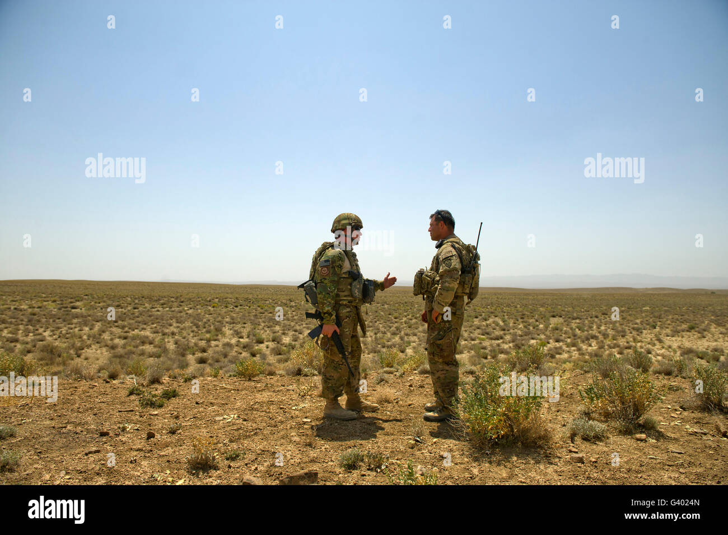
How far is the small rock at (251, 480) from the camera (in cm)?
305.1
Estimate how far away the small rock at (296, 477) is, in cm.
305.9
